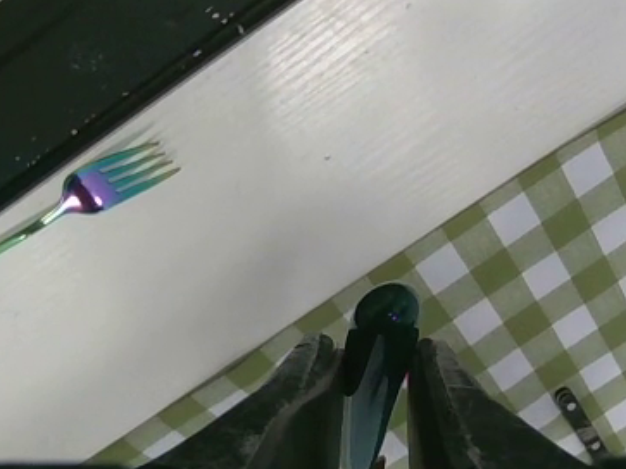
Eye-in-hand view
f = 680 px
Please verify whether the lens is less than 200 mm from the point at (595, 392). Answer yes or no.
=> no
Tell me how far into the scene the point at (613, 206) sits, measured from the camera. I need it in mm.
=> 384 mm
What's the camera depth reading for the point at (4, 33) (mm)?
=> 308 mm
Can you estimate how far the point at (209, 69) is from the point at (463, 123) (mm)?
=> 130 mm
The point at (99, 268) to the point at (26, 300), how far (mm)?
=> 41 mm
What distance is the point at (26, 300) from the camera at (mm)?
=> 364 mm
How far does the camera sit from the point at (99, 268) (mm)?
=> 362 mm
